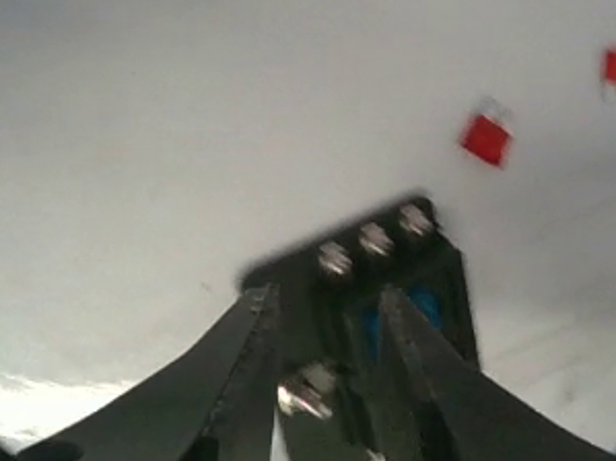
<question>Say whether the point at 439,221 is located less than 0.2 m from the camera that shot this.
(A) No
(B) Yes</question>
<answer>A</answer>
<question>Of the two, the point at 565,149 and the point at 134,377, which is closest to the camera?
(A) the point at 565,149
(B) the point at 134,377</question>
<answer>B</answer>
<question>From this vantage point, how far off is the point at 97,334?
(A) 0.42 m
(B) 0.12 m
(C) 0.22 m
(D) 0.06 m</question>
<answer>C</answer>
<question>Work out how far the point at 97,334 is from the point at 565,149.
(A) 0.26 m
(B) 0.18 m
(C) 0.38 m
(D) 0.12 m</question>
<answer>B</answer>
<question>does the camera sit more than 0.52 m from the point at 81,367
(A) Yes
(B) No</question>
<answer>B</answer>
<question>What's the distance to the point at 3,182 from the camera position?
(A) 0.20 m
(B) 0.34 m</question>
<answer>A</answer>
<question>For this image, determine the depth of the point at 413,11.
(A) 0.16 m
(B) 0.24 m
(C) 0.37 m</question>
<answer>B</answer>
